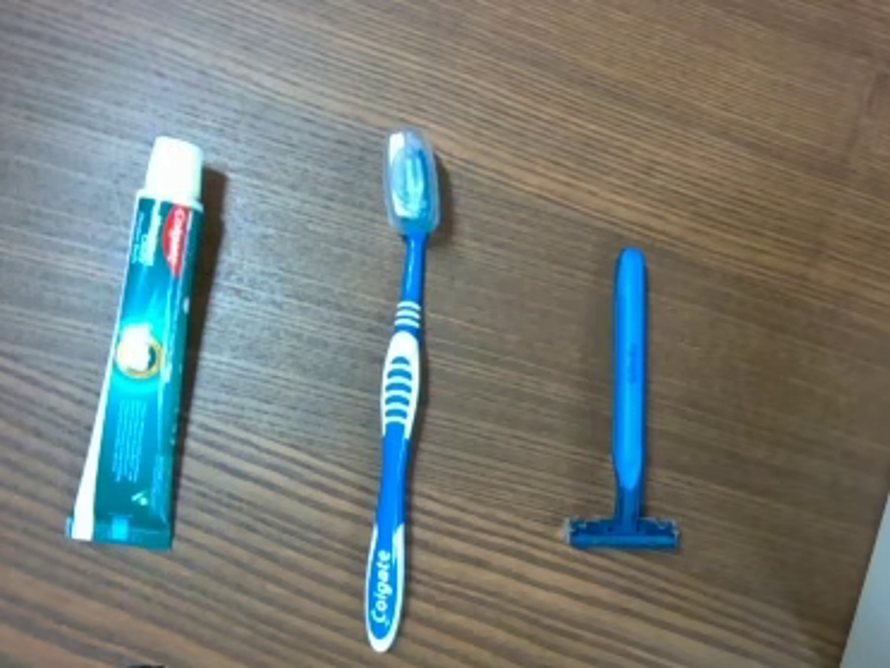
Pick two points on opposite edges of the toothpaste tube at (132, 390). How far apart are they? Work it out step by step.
Real size ~ 14.3 cm
Edge pixels: (118, 541), (157, 139)
Size in the image = sqrt((157 - 118)**2 + (541 - 139)**2) = 404 px
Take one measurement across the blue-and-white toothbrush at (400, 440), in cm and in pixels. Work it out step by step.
Real size ~ 18.8 cm
Edge pixels: (391, 645), (415, 129)
Size in the image = sqrt((415 - 391)**2 + (645 - 129)**2) = 517 px
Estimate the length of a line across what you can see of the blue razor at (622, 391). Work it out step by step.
Real size ~ 11.2 cm
Edge pixels: (622, 252), (622, 549)
Size in the image = 549 - 252 = 297 px
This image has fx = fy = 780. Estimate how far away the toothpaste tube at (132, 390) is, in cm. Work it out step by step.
Depth = focal length * real size / size in the image = 780 * 14.3 / 404 = 27.6 cm
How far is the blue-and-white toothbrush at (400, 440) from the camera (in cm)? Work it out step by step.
Depth = focal length * real size / size in the image = 780 * 18.8 / 517 = 28.4 cm
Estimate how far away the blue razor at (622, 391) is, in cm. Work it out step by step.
Depth = focal length * real size / size in the image = 780 * 11.2 / 297 = 29.4 cm
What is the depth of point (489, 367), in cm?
29.7
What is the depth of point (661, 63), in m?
0.31
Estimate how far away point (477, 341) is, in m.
0.30
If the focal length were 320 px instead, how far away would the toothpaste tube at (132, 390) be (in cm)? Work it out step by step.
Depth = focal length * real size / size in the image = 320 * 14.3 / 404 = 11.3 cm
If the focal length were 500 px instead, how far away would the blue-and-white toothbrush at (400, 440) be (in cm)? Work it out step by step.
Depth = focal length * real size / size in the image = 500 * 18.8 / 517 = 18.2 cm
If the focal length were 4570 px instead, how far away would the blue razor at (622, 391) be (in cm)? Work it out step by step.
Depth = focal length * real size / size in the image = 4570 * 11.2 / 297 = 172.3 cm
